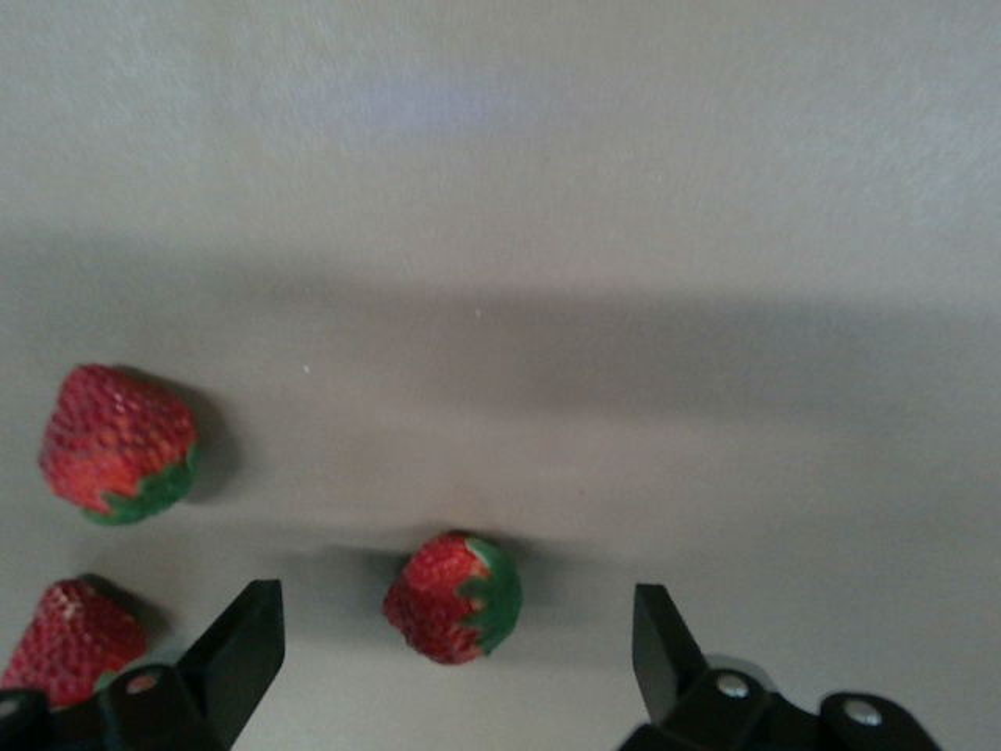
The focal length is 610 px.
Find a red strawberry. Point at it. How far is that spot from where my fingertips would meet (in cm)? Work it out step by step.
Where the fingertips would meet: pixel (464, 598), depth ≈ 16.4 cm
Red strawberry: pixel (116, 457), depth ≈ 13.5 cm
Forward = object depth - fingertip depth = 13.5 - 16.4 = -2.9 cm
Right of the fingertips ≈ -7.6 cm
Down from the fingertips ≈ -4.2 cm
Distance = √(forward² + right² + down²) = √((-2.9)² + (-7.6)² + (-4.2)²) = 9.2 cm
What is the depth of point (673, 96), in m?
0.14
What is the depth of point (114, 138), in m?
0.14
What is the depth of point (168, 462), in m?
0.14
